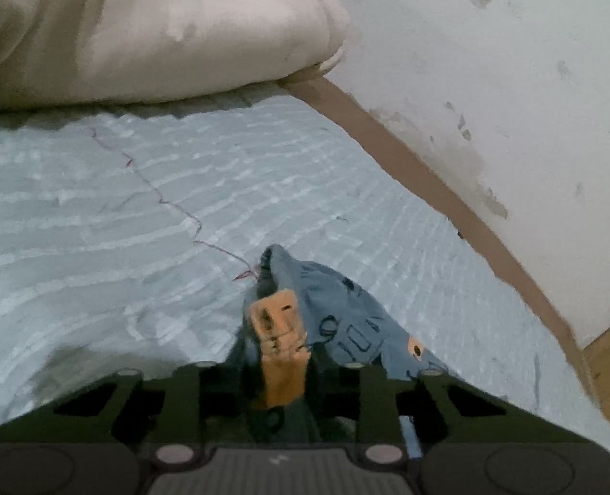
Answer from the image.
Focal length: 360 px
Between the surface at column 106, row 226 and the surface at column 224, row 70, the one more in the foreground is the surface at column 106, row 226.
Between the surface at column 321, row 42 and the surface at column 30, row 228, the one more in the foreground is the surface at column 30, row 228.
Between the surface at column 158, row 339 and the surface at column 451, row 434, the one more in the foreground is the surface at column 451, row 434.
The surface at column 224, row 70 and the surface at column 158, row 339 sit about 12.4 in from each other.
The camera is separated from the surface at column 392, row 5 by 47.1 in.
